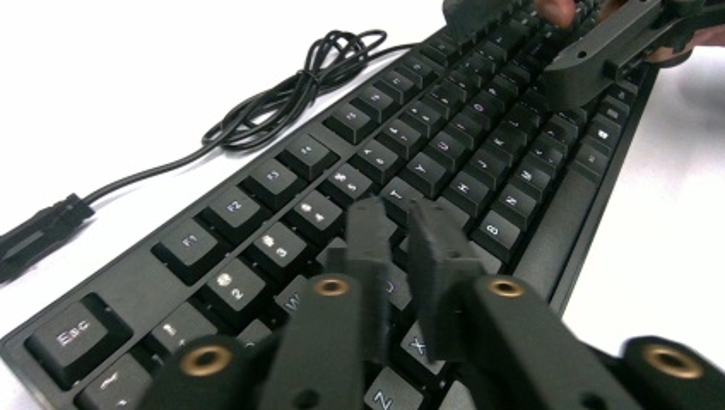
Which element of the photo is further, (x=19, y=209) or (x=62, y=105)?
(x=62, y=105)

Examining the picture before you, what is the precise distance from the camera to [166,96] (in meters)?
0.187

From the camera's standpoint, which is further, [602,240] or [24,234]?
[602,240]

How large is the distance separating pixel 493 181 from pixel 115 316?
146 mm

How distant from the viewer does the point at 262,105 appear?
18.3cm

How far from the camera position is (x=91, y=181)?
0.152 m

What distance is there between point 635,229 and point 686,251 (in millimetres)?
25

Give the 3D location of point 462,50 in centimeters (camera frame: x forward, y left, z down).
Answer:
(21.8, -5.9, -9.1)

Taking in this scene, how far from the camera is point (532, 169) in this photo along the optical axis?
0.169m

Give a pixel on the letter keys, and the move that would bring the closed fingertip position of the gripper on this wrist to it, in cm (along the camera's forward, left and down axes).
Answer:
(445, 154), offset (5.1, -2.7, -3.0)

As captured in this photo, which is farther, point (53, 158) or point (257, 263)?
point (53, 158)

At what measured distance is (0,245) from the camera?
0.121m

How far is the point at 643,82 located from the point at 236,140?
0.258 m

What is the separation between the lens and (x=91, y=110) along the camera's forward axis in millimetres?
174

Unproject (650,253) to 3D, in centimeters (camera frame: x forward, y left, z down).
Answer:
(17.5, -13.7, 2.3)

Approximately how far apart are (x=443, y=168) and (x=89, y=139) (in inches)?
6.18

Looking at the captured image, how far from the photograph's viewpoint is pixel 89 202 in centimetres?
13.8

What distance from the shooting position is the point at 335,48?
231 millimetres
